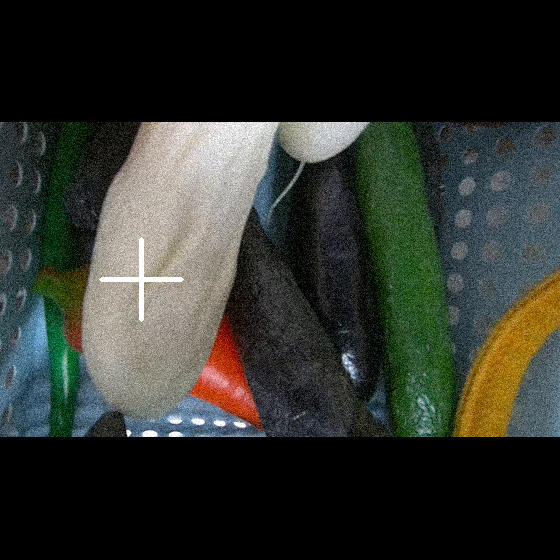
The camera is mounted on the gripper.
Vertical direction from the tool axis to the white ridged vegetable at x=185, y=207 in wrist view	up
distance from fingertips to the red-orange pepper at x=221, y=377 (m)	0.04
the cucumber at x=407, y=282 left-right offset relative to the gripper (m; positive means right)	+0.07
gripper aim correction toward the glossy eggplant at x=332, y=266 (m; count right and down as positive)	[+0.04, -0.02]
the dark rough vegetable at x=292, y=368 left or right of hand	right
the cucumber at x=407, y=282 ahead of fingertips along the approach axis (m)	0.05
